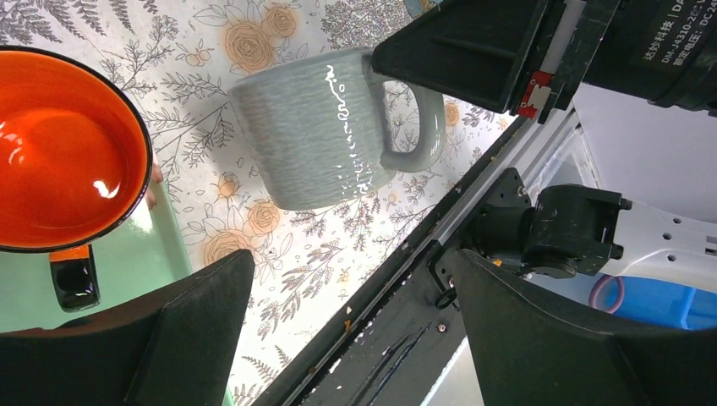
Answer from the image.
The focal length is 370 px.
In real life, the handle @ (73, 271) is about 3.0 centimeters long.
